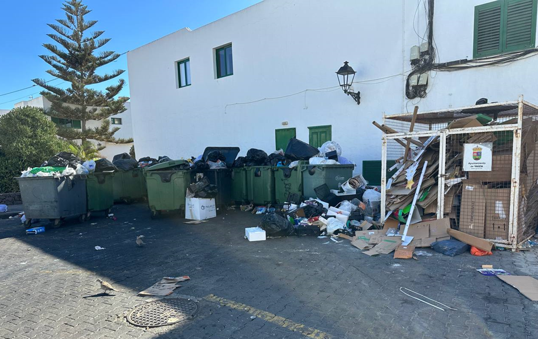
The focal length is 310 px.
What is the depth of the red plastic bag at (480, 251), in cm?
436.7
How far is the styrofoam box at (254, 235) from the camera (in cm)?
550.8
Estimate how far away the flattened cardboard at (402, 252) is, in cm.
444.9
